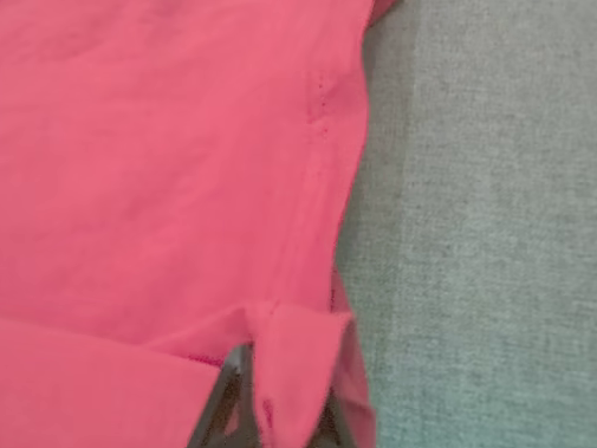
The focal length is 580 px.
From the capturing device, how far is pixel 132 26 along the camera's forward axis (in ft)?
0.686

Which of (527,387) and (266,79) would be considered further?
(266,79)

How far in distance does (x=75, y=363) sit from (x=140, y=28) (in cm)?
13.2

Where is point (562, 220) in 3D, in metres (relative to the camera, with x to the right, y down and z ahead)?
(0.069, 0.000, 0.158)

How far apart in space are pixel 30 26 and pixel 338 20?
11.4 centimetres

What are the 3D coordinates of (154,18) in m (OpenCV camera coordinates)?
(-0.050, -0.070, 0.211)

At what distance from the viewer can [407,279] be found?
0.488 ft

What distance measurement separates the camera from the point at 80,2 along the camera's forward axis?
8.58 inches

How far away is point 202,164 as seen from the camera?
0.169 metres

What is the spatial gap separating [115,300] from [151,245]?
0.060 ft

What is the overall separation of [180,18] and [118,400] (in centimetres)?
14.5

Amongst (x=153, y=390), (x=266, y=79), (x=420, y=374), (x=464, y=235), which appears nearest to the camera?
(x=153, y=390)

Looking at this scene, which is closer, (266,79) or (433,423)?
(433,423)

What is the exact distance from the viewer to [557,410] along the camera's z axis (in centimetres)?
12.8

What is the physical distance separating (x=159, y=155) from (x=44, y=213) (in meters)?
0.037

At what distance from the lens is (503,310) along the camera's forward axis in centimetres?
14.3

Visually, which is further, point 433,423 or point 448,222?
point 448,222

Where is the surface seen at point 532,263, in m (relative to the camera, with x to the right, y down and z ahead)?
(0.059, 0.010, 0.150)

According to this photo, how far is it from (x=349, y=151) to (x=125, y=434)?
0.286 feet

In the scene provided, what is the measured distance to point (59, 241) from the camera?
0.156 meters

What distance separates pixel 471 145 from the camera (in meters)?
0.175

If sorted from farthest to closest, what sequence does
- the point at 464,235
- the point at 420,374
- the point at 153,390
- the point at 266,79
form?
the point at 266,79 → the point at 464,235 → the point at 420,374 → the point at 153,390

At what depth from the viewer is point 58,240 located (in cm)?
15.6
